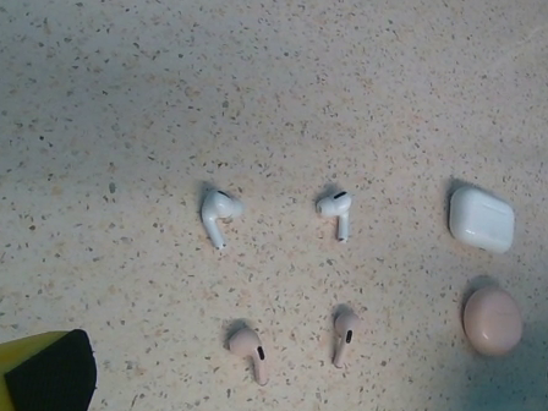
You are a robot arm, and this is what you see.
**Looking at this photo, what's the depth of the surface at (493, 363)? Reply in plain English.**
Looking through the camera, the surface at (493, 363) is about 34.5 cm away.

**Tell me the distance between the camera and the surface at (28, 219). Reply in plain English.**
Measured from the camera, the surface at (28, 219) is 23.8 cm away.

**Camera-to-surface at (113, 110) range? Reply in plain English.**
From where the picture was taken, the surface at (113, 110) is about 26.6 cm away.

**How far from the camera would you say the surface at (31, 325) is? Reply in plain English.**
From the viewpoint of this photo, the surface at (31, 325) is 23.0 cm away.

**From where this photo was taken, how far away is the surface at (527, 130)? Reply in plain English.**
The z-distance from the camera to the surface at (527, 130) is 42.5 cm.

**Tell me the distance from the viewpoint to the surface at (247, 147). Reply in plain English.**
Relative to the camera, the surface at (247, 147) sits at a depth of 29.6 cm.

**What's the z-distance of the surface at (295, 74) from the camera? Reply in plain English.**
Looking through the camera, the surface at (295, 74) is about 32.3 cm away.

